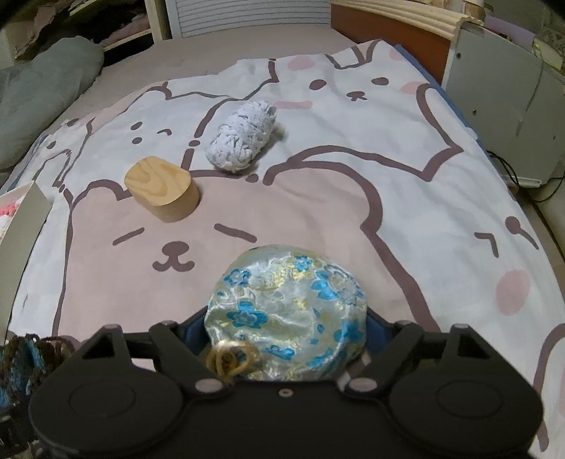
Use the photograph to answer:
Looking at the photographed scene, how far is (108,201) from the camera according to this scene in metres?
0.223

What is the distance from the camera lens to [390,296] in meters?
0.146

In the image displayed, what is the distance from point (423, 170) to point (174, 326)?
0.223 meters

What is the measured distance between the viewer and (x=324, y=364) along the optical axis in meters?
0.099

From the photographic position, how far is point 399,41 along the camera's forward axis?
313mm

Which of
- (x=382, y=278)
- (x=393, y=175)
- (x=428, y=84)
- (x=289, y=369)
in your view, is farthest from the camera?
(x=428, y=84)

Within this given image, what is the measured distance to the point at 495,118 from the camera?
0.268m

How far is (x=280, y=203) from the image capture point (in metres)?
0.201

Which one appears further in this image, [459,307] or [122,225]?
[122,225]

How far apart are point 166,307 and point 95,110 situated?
21.50 inches

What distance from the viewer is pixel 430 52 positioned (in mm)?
246

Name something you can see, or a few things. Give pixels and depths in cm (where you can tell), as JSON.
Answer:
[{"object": "oval wooden block", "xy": [162, 187], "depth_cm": 19.5}, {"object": "cartoon bear bedspread", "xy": [353, 212], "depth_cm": 19.0}, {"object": "grey-green pillow", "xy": [39, 92]}, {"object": "white yarn ball", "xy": [243, 134], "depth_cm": 20.7}, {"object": "grey cabinet", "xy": [501, 99]}]

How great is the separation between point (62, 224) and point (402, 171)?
14.00 inches

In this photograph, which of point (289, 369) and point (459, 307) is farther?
point (459, 307)

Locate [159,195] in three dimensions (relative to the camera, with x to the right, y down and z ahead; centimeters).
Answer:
(-10.5, -4.1, 19.2)

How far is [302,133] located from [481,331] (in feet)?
0.773

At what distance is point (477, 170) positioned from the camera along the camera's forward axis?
19.0 cm

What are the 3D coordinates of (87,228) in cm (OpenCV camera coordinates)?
(-19.8, -1.7, 20.4)
